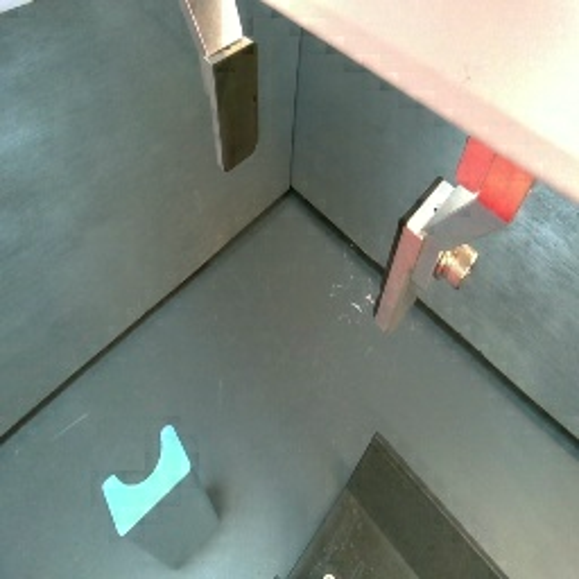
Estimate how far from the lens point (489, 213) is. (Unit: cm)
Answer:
8.9 centimeters
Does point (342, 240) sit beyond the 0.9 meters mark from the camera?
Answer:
No
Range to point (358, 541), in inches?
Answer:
9.6 inches
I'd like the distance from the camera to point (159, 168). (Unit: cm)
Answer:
33.2 centimeters
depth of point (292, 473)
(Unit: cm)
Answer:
27.2 centimeters
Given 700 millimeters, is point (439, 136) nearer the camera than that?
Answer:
Yes
